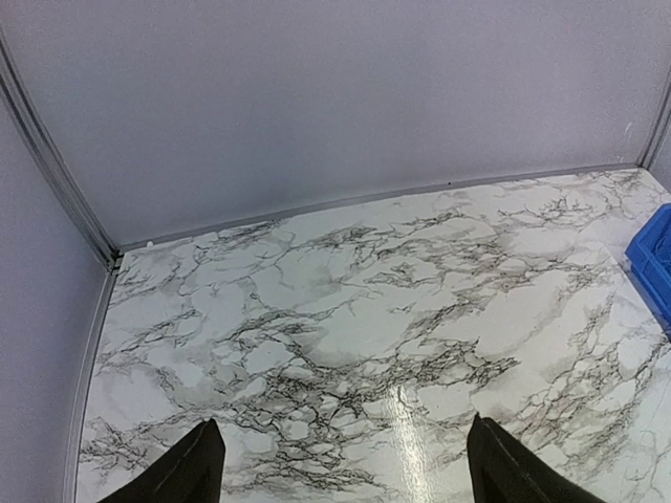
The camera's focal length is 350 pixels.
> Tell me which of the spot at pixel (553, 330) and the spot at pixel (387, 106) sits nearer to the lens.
The spot at pixel (553, 330) is the nearer one.
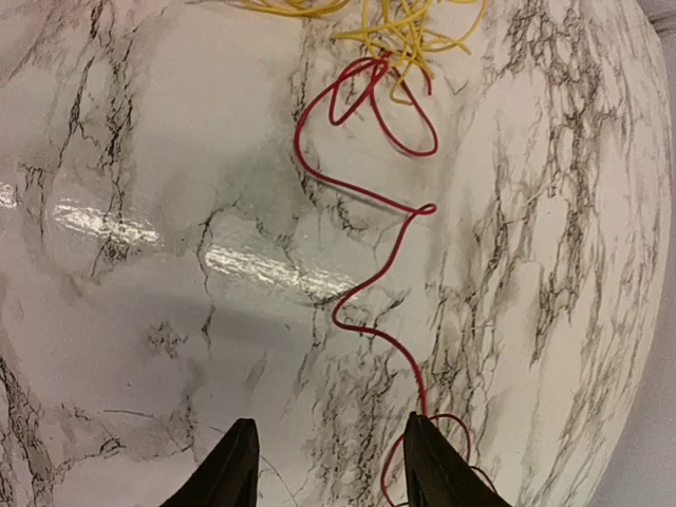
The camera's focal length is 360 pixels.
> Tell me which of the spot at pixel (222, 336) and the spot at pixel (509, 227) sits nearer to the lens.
The spot at pixel (222, 336) is the nearer one.
